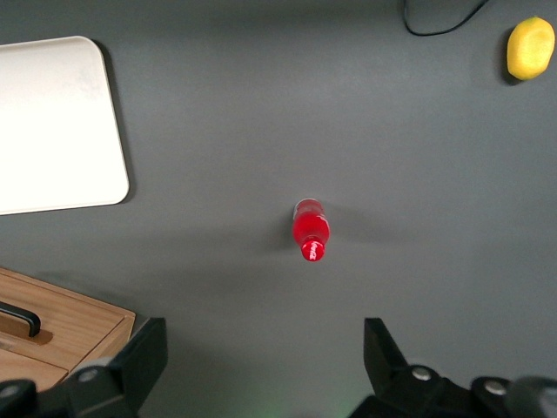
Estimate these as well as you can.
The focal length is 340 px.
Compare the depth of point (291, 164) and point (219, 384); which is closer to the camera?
point (291, 164)
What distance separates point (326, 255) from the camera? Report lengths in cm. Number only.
59.8
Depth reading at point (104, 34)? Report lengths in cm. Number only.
52.7
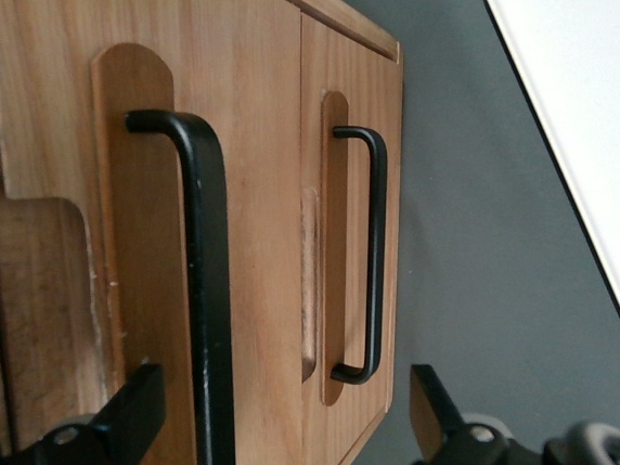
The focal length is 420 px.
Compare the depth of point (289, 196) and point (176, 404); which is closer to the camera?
point (176, 404)
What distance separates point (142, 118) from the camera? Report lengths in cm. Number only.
12.9
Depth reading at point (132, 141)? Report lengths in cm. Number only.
13.6
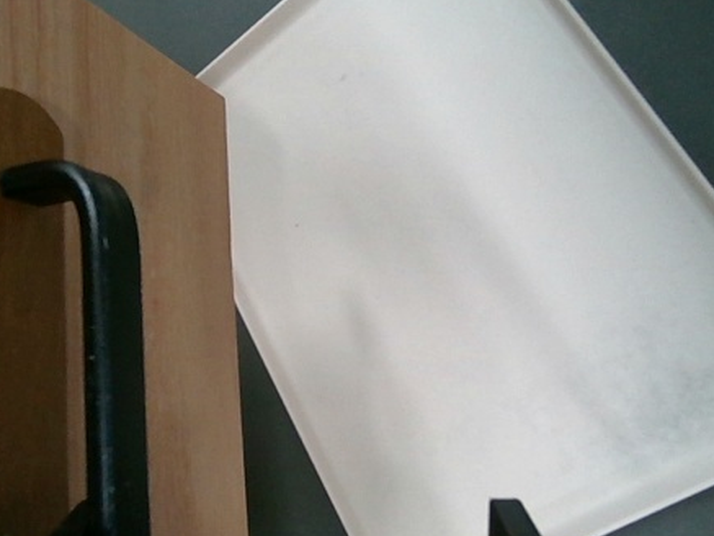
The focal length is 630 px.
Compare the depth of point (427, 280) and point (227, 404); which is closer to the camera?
point (227, 404)
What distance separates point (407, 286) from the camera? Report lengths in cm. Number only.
38.8
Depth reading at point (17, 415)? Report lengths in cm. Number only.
14.5
